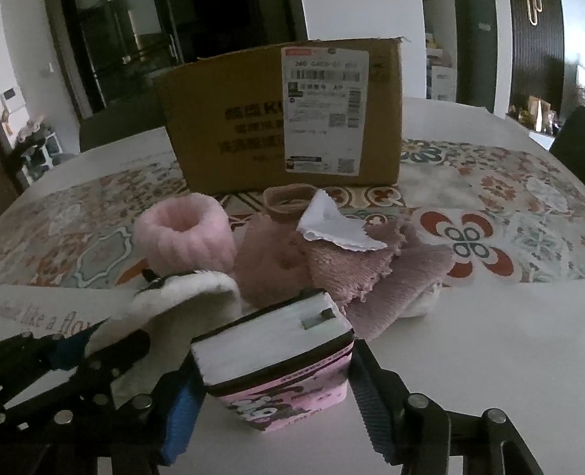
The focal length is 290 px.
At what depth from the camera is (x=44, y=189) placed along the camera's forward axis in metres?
0.57

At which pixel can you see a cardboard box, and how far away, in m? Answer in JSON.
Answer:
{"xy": [247, 136], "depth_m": 0.265}

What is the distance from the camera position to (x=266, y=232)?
0.740 feet

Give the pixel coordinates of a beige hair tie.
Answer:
(288, 196)

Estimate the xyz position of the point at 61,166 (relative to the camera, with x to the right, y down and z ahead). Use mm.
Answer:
(-772, -271, 715)

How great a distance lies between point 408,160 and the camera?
338 mm

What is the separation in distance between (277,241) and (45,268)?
32.1cm

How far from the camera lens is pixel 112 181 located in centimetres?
44.4

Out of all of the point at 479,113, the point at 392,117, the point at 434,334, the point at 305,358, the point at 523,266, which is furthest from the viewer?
the point at 479,113

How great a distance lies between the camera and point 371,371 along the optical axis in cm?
8.6

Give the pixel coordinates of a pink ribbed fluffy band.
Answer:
(182, 234)

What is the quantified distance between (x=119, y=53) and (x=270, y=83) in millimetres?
1853

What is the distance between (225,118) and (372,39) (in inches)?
6.06

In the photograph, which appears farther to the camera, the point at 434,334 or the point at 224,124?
the point at 224,124

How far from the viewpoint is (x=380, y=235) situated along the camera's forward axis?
17.7cm

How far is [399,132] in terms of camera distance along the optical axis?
24.7 cm

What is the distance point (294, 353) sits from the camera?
0.09 m

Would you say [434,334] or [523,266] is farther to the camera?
[523,266]

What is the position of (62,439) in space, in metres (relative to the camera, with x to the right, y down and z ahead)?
(-0.062, 0.052, 0.043)

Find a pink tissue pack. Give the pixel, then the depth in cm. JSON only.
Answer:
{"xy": [275, 368], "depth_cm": 8.2}

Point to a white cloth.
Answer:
(334, 226)

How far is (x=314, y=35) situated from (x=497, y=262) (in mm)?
1411
